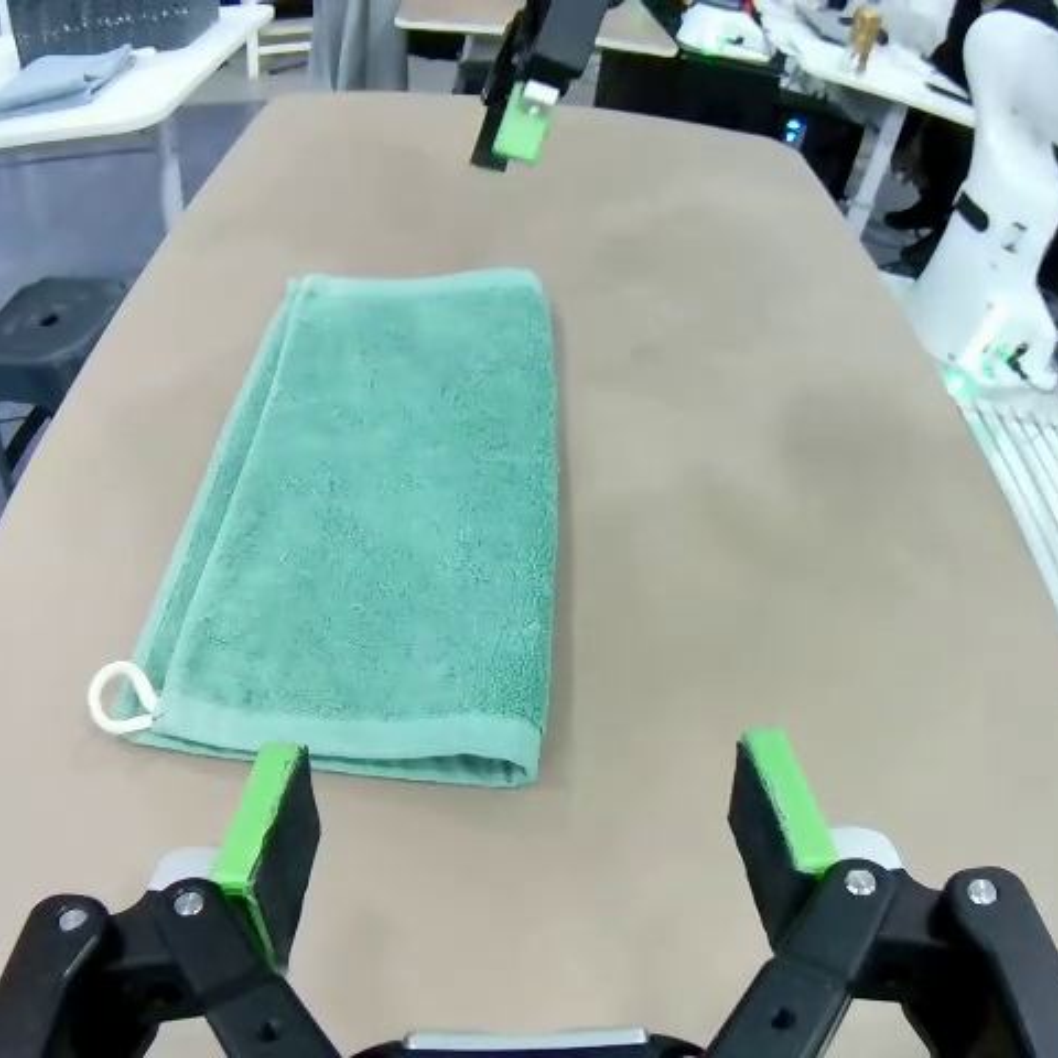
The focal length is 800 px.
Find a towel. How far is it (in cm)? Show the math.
Location: (382, 516)
Edge pixels: (199, 491), (556, 537)
Apparent size = sqrt((556 - 199)**2 + (537 - 491)**2) = 360 px
Physical size ~ 18.4 cm
Distance = focal length * physical size / apparent size = 800 * 18.4 / 360 = 40.9 cm
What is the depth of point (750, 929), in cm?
28.0
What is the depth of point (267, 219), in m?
0.580
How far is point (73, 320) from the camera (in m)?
1.190
